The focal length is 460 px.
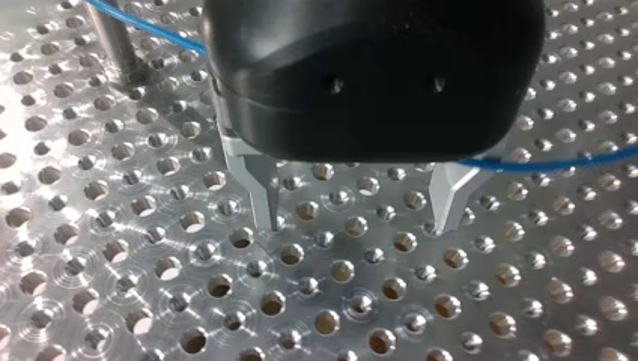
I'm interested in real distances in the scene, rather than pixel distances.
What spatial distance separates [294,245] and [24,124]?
126mm

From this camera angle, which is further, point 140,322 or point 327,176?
point 327,176

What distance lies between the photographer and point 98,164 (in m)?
0.186

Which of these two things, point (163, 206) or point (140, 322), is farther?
point (163, 206)

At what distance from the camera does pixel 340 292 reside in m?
0.167

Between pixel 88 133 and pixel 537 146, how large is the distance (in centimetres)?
20.0

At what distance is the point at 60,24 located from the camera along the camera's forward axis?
22.4 centimetres

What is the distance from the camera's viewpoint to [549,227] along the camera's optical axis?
18.8cm

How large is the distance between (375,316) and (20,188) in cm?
14.5

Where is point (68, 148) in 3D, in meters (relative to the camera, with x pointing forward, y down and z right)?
(0.189, -0.019, -0.105)

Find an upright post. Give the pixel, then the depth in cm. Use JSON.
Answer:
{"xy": [113, 36], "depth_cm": 19.0}

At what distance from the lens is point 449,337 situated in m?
0.162

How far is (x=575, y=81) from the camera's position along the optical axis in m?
0.234

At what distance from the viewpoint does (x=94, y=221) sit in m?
0.174

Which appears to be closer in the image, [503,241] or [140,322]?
[140,322]

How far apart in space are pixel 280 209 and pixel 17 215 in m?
0.099

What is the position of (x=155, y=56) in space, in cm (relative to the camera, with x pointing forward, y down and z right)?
(21.9, -6.6, -8.0)

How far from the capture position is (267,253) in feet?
0.567
